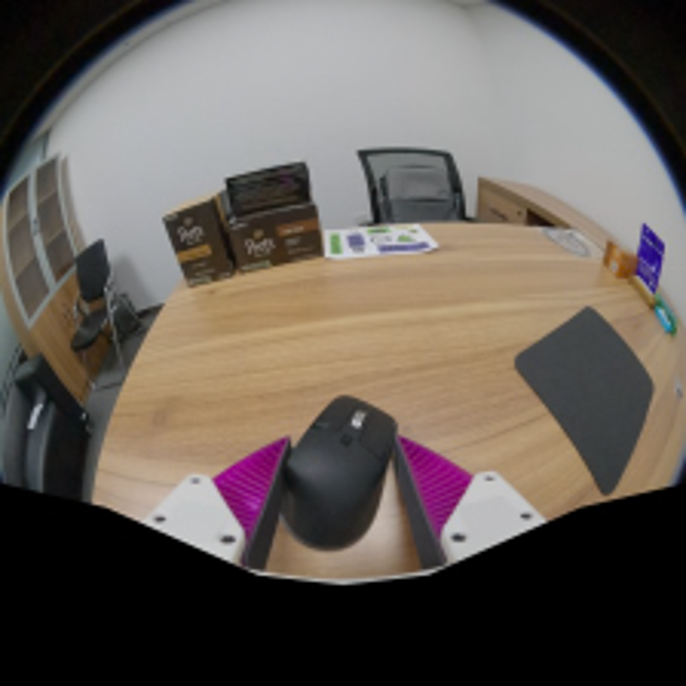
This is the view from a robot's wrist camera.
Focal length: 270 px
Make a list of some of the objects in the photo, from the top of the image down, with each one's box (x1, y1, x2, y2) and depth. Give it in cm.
black chair: [358, 147, 469, 224], 80.8 cm
low wooden cabinet: [478, 178, 609, 251], 101.4 cm
black coffee box: [162, 193, 236, 288], 38.6 cm
black coffee box: [220, 193, 325, 273], 40.4 cm
printed paper sheet: [325, 224, 438, 260], 47.4 cm

